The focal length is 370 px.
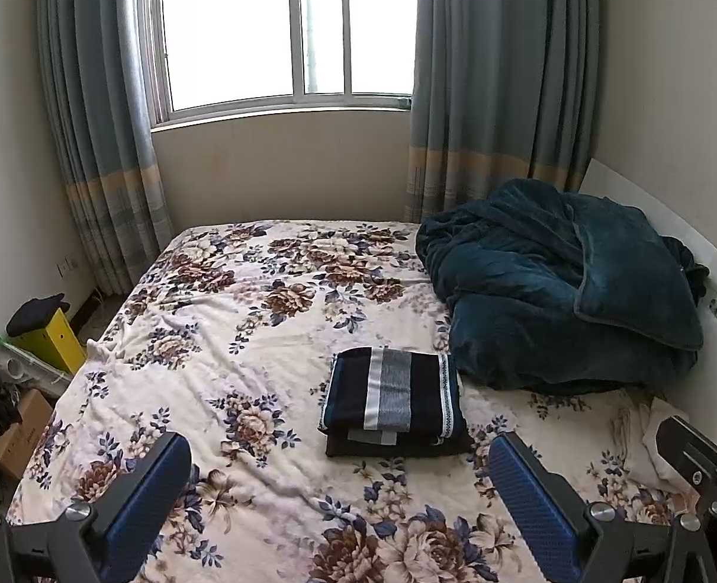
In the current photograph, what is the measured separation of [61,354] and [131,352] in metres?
0.78

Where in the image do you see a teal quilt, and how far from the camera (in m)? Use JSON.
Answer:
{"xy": [560, 292], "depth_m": 0.791}

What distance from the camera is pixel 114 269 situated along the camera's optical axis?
183.4 centimetres

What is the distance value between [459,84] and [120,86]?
60.64 inches

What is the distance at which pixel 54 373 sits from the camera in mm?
1172

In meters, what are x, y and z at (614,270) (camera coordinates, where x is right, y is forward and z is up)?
(0.630, 0.731, 0.069)

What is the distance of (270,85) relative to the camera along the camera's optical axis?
5.278 feet

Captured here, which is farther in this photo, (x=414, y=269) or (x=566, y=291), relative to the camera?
(x=414, y=269)

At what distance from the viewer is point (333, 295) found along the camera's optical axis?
113.9 cm

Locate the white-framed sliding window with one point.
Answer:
(270, 13)

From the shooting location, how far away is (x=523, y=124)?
1423 millimetres

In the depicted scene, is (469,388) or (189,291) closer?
(469,388)

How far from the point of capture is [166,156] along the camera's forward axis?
1608mm

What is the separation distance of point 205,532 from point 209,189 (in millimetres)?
1617

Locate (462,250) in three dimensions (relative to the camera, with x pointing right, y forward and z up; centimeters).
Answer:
(30.9, 104.4, 12.4)

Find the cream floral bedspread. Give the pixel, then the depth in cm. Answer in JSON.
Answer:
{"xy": [275, 494], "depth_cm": 61.6}

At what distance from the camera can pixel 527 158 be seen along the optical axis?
1.50 m

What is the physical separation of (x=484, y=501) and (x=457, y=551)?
0.13 meters

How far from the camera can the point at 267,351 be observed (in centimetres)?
94.2

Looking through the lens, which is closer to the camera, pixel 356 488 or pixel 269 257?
pixel 356 488
